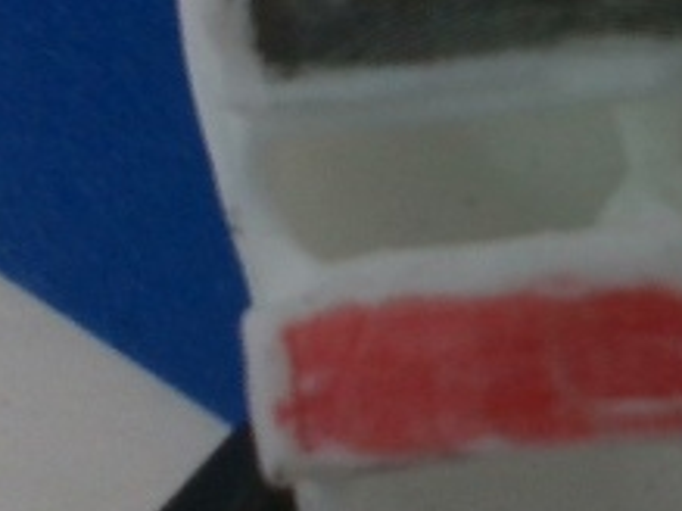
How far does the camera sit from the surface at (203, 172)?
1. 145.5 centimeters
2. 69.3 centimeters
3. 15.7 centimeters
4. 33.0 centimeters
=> 3
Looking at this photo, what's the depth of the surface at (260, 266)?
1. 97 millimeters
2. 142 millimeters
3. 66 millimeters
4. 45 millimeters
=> 1
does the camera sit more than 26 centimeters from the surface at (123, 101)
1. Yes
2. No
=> 2
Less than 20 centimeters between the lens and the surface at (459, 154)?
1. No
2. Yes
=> 2
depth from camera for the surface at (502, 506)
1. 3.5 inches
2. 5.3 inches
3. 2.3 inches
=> 1
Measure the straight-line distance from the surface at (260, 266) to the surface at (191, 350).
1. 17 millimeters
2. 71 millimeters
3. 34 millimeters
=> 2
